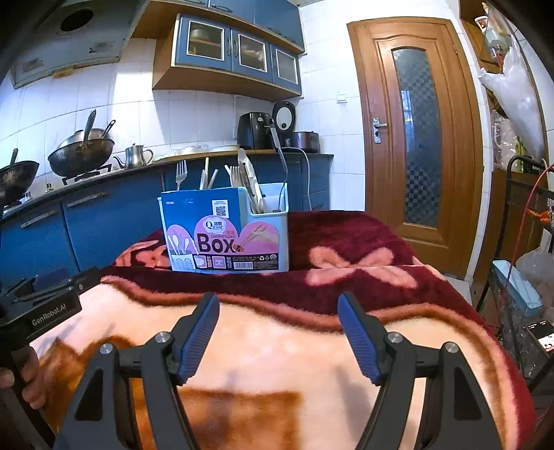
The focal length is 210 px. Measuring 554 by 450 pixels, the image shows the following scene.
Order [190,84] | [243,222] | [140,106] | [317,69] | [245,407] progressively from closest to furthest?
[245,407]
[243,222]
[140,106]
[190,84]
[317,69]

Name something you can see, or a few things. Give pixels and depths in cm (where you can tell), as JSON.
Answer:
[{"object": "black appliance", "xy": [255, 130], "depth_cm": 115.9}, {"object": "flowered blanket", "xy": [277, 346], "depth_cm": 15.9}, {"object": "light blue utensil holder", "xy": [225, 230], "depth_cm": 26.5}, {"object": "wire rack", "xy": [512, 163]}, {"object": "wooden door", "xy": [412, 138], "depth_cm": 106.1}, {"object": "fork", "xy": [181, 173], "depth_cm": 35.6}]

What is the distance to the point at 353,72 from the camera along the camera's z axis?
1.12m

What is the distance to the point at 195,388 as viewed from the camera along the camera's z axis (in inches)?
4.61

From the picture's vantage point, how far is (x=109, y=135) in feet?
1.88

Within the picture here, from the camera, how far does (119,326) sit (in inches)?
6.82

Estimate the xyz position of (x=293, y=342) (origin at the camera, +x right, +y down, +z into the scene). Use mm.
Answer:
(13, 85, 162)

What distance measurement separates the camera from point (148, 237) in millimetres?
458

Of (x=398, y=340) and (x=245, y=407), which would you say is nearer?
(x=398, y=340)

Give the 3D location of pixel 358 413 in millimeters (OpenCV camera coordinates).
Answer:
(50, 107, 91)

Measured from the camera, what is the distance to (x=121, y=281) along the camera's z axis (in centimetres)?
26.2

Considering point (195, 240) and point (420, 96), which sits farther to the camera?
point (420, 96)

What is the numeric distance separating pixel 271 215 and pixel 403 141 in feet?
4.36

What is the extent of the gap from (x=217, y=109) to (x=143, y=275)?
4.524 feet

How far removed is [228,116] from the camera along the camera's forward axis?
1.32 m

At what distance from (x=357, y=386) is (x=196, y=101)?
1.53 meters

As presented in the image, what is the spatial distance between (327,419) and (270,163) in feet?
3.53

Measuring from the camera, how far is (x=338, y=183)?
5.037 ft
